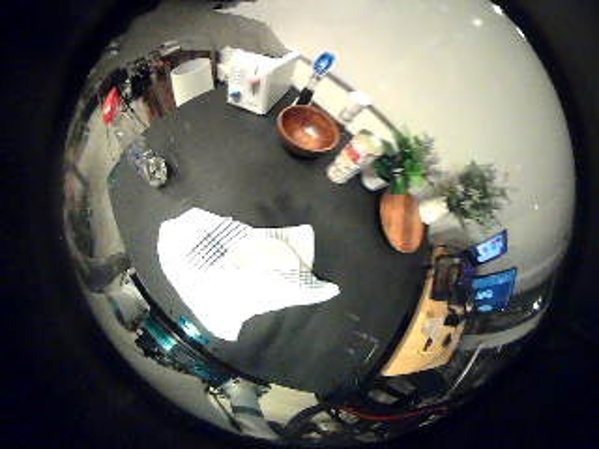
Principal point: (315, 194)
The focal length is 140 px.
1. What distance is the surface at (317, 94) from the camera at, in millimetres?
581
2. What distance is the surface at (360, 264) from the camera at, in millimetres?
373
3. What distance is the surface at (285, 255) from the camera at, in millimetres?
261
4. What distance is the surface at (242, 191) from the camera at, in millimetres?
324
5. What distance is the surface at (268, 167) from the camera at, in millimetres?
376
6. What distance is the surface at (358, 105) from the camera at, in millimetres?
360
